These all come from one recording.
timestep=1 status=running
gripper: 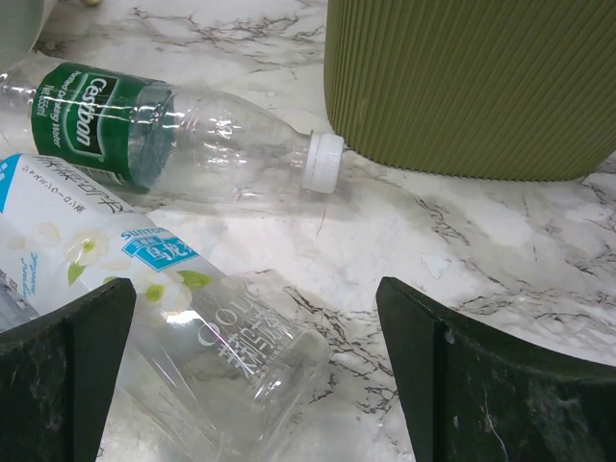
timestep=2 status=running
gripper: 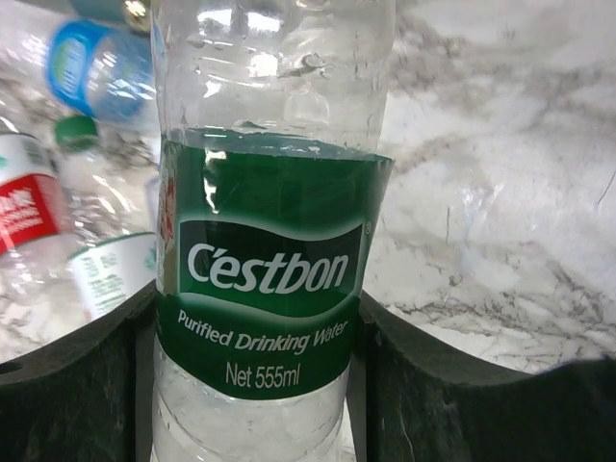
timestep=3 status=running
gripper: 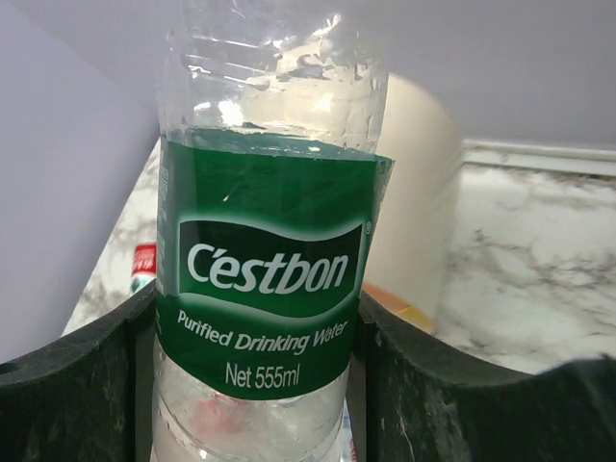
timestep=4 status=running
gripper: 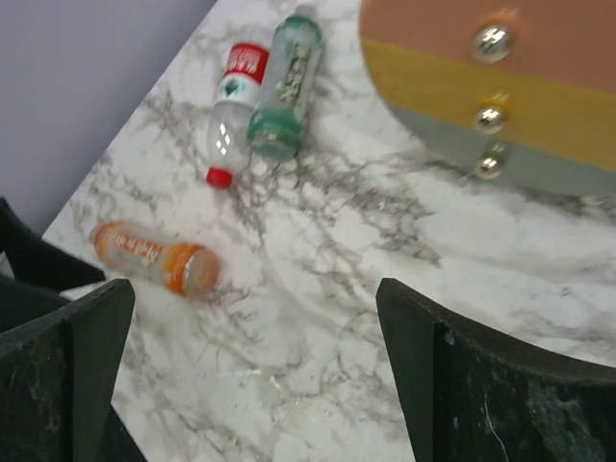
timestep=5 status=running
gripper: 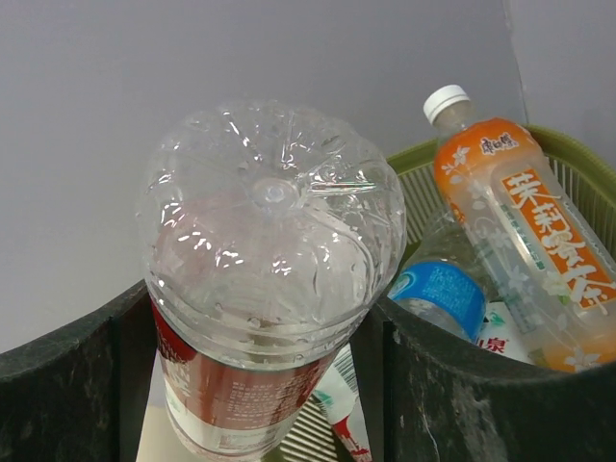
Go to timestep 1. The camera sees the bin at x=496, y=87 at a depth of 222 millimetres.
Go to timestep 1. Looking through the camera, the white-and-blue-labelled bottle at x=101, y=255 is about 155 millimetres away.
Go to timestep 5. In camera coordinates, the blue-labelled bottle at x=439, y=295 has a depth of 260 millimetres.
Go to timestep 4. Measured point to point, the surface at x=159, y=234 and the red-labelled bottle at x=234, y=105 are 188 millimetres apart.
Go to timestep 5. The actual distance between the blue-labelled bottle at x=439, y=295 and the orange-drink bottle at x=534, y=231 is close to 63 millimetres.
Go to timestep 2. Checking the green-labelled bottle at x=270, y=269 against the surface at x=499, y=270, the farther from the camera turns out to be the surface at x=499, y=270.
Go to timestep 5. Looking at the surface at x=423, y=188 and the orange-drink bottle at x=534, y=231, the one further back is the surface at x=423, y=188.
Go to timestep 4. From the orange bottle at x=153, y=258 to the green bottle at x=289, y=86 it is 261 millimetres.
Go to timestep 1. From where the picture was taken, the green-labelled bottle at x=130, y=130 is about 209 millimetres away.
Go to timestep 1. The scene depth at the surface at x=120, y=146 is 211 millimetres.
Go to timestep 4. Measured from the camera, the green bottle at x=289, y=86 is 498 millimetres away.
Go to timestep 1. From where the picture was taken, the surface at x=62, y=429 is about 94 millimetres away.
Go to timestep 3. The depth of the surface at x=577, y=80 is 387 millimetres.
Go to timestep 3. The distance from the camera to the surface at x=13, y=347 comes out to 720 millimetres.
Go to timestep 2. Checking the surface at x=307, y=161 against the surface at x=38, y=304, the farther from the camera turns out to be the surface at x=38, y=304.
